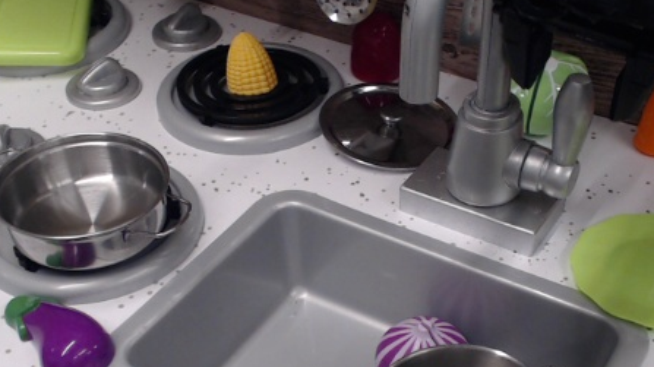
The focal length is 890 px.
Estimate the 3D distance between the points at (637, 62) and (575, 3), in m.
0.040
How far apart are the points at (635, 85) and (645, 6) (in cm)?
3.8
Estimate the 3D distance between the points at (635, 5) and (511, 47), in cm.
6.9
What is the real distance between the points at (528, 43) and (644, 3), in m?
0.062
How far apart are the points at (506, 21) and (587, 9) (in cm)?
4.4
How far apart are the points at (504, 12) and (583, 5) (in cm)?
4.3
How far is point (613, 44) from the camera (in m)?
0.431
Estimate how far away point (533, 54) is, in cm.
46.6
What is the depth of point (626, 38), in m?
0.425
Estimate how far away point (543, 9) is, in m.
0.439
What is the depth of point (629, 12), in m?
0.409
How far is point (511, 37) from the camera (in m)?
0.450
